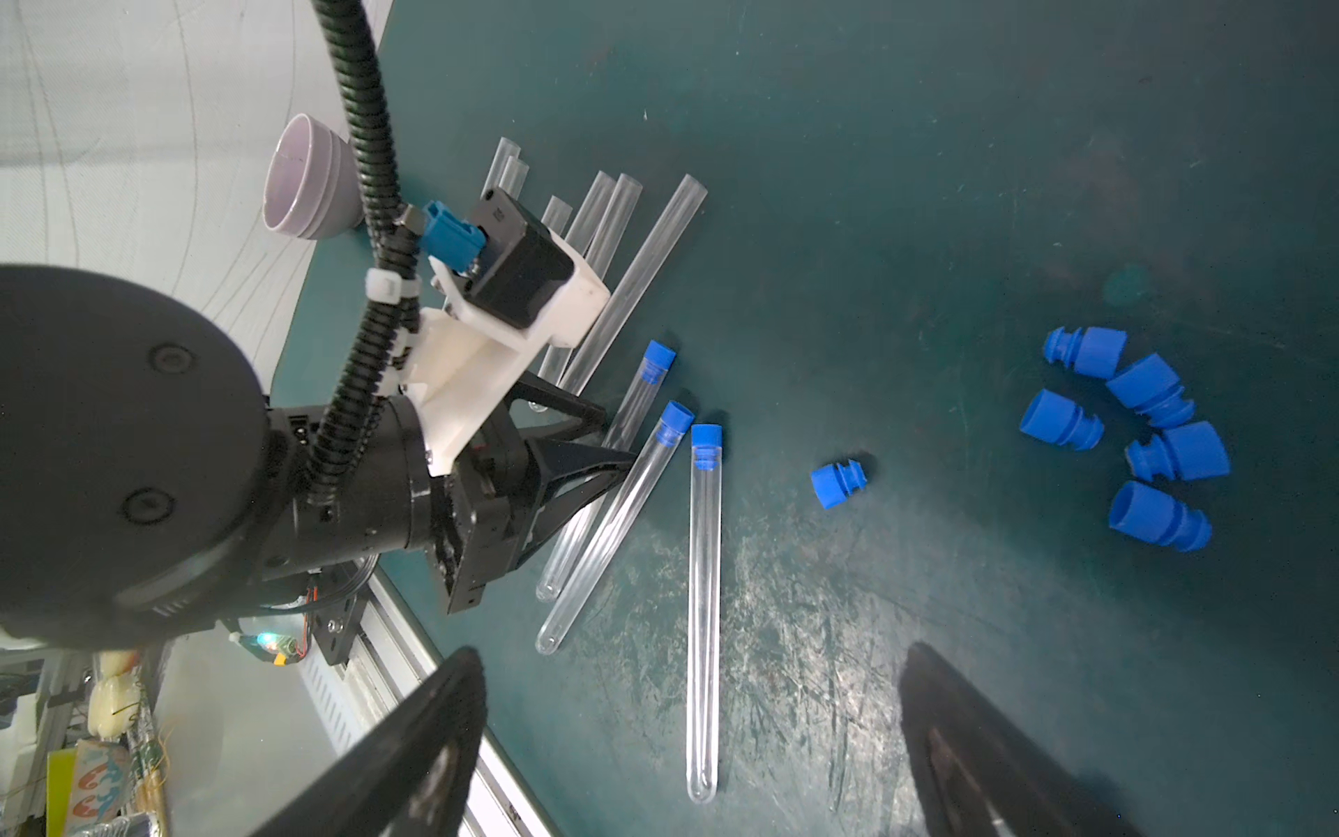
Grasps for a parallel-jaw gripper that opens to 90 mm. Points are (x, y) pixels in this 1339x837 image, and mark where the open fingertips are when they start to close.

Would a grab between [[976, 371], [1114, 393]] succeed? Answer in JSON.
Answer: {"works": false, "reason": "finger_hits_object"}

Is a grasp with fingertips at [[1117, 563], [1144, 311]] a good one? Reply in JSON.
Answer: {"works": true}

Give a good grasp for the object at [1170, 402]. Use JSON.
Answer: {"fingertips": [[1064, 310], [1205, 571]]}

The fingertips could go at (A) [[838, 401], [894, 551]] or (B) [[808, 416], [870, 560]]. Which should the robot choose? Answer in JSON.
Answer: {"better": "B", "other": "slips"}

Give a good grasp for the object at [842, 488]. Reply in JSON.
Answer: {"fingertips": [[823, 442], [863, 525]]}

